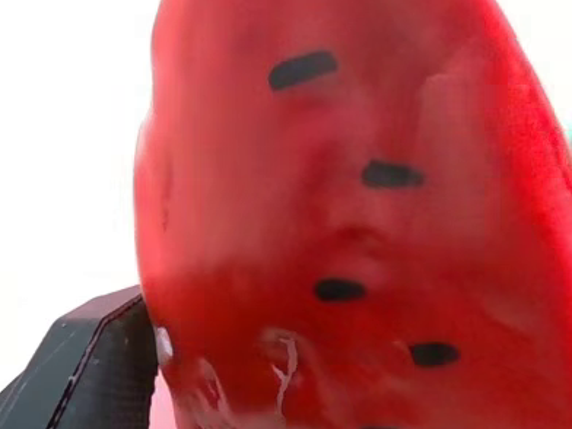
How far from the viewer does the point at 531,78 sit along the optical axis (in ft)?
0.177

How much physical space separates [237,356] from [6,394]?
0.028 metres

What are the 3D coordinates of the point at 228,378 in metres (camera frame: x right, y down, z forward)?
(-0.008, 0.022, 0.076)

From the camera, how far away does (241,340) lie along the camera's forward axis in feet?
0.239

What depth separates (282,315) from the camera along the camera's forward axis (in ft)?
0.223

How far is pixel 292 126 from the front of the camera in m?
0.064

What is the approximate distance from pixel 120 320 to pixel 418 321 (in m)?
0.044

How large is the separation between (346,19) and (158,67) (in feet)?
0.095

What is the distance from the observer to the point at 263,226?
0.068 metres

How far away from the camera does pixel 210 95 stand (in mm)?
70

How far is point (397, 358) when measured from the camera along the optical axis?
60 millimetres

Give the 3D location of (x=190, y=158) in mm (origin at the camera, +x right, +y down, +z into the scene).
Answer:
(-12, -7, 73)

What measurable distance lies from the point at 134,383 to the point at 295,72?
53mm

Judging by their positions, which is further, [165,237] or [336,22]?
[165,237]

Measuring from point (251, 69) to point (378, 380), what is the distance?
0.037 meters

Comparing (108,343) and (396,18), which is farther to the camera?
(108,343)

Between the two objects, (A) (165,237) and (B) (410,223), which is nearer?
(B) (410,223)

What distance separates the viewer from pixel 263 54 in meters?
0.064

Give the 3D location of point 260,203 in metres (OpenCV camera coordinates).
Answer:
(-0.003, -0.001, 0.067)

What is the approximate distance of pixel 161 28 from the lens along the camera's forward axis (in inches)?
2.96

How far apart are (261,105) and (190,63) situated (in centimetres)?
1.2
